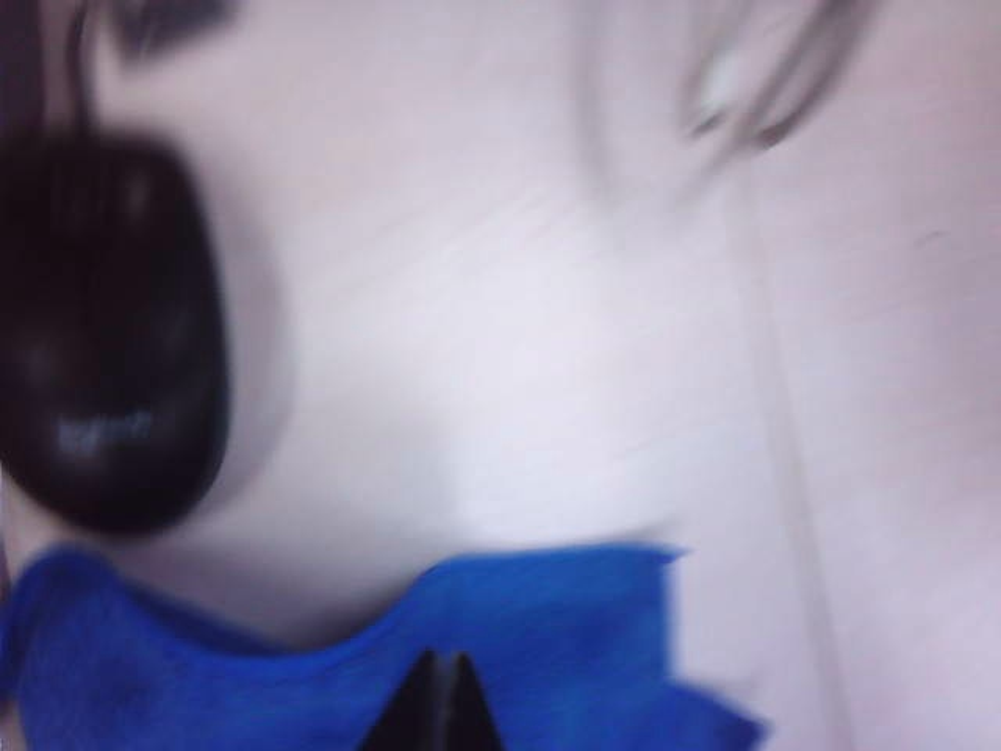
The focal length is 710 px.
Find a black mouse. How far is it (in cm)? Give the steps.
Position in the image: (110, 346)
Endpoints: (114, 135), (114, 532)
Span in pixels = 532 − 135 = 397 px
Actual span ≈ 10.3 cm
Distance from the camera = focal length × actual span ÷ span in pixels = 710 × 10.3 ÷ 397 = 18.4 cm
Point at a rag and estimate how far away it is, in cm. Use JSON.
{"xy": [548, 642], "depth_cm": 23.7}
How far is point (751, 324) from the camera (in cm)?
28.1
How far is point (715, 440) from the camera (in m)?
0.274
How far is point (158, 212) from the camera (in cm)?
18.4
